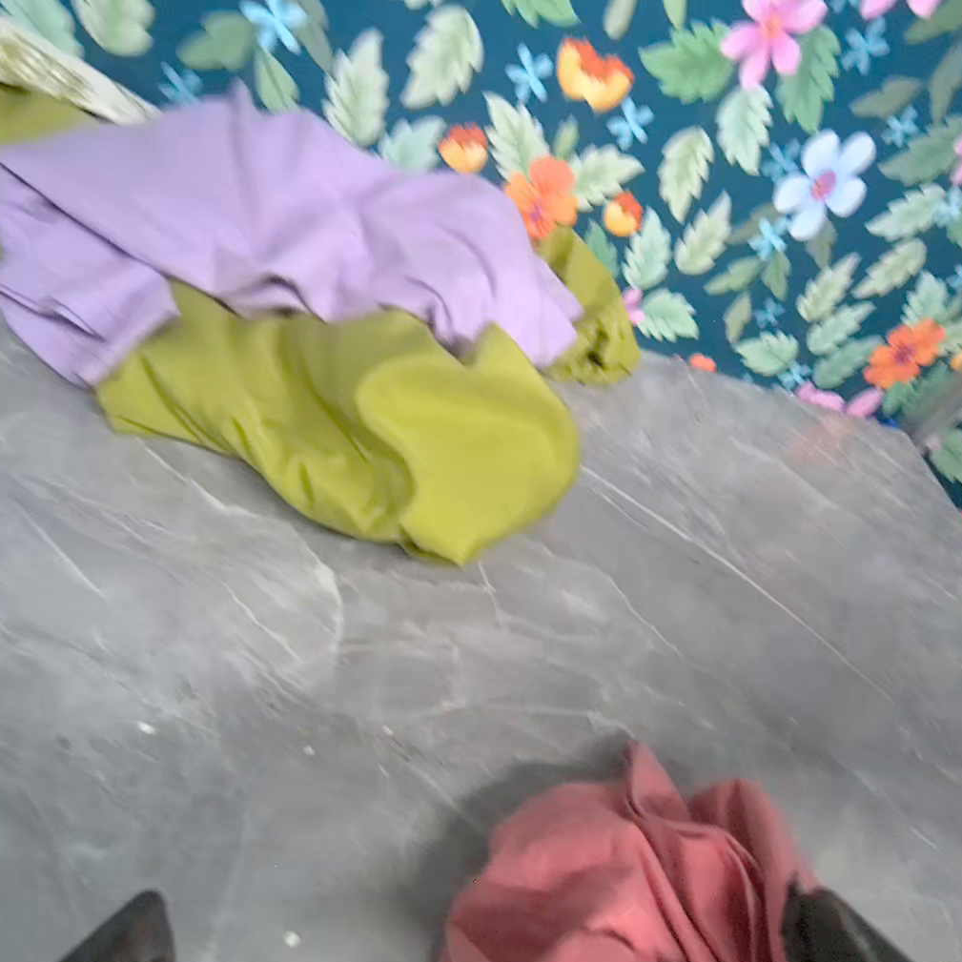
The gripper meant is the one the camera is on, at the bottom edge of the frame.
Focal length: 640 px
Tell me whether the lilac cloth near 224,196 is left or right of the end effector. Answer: left
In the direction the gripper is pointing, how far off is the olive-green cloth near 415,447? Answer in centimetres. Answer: 24.1 centimetres
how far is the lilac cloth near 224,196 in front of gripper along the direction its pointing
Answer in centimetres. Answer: 37.1 centimetres
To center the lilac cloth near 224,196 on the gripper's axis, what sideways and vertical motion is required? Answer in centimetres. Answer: left 15.4 centimetres; up 10.1 centimetres
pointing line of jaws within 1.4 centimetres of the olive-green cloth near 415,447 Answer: no
